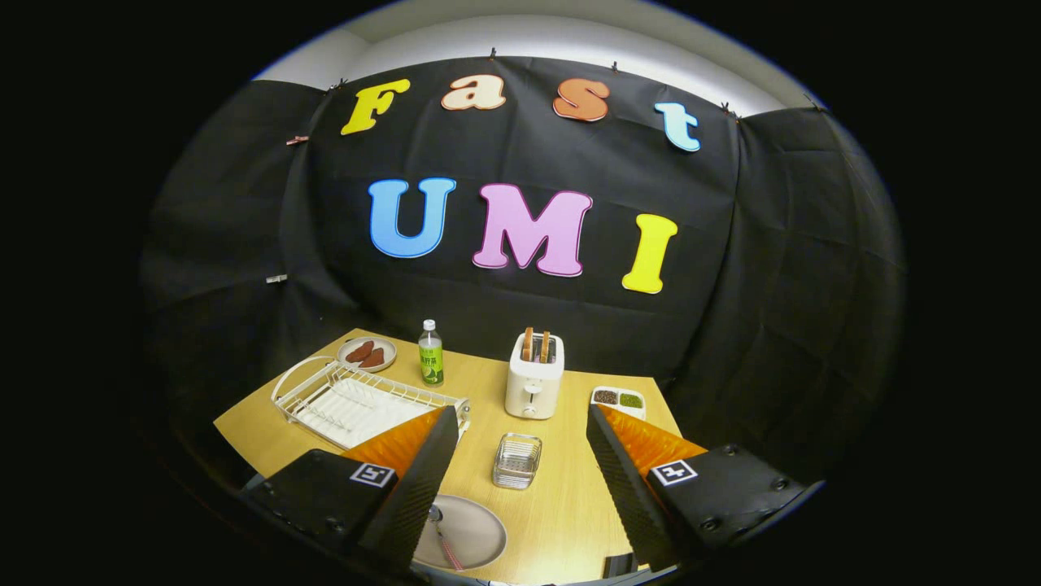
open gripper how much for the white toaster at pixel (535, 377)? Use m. My estimate is 0.110 m.
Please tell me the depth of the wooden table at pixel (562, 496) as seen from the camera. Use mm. The depth is 346 mm.
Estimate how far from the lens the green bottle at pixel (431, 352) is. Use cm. I'd say 60.1 cm.
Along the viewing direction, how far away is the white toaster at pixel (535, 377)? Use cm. Roughly 52.1 cm.
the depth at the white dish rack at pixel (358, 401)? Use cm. Roughly 50.9 cm.
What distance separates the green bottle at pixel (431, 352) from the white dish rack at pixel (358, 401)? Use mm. ~244 mm
